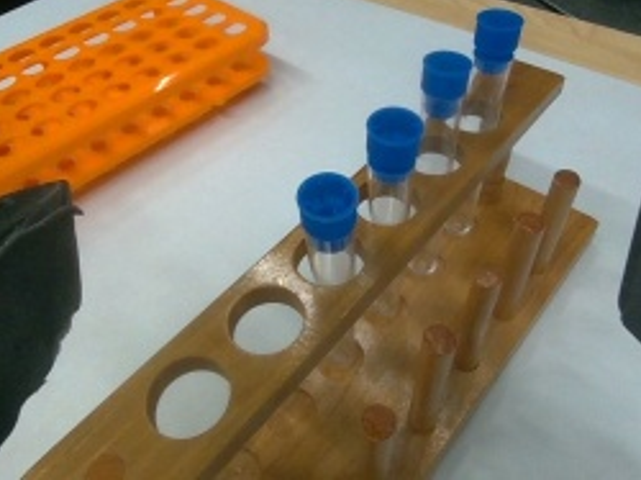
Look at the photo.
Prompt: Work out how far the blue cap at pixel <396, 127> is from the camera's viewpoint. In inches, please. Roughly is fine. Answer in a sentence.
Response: In this image, the depth of the blue cap at pixel <396, 127> is roughly 6 in.

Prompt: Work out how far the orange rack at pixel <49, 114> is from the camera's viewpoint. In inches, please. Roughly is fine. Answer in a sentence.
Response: In this image, the depth of the orange rack at pixel <49, 114> is roughly 13 in.

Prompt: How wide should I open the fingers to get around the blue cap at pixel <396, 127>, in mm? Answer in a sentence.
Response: The physical width of the blue cap at pixel <396, 127> comes out to 14 mm.

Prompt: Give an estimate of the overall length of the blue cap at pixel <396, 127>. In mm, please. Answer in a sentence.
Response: In the real world, the longest dimension of the blue cap at pixel <396, 127> is about 21 mm.

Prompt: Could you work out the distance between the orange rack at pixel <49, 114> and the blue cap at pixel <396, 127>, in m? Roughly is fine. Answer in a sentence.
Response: A straight line from the orange rack at pixel <49, 114> to the blue cap at pixel <396, 127> would be 0.23 m long.

